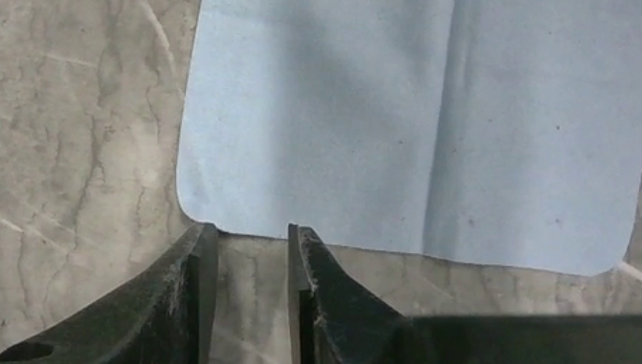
viewer distance to the point at (615, 300): 19.0 cm
camera proximity the point at (617, 94) vs the point at (104, 30): the point at (104, 30)
camera-to-point at (286, 115) distance: 15.8 cm
lens-to-point at (215, 337) distance: 15.9 cm
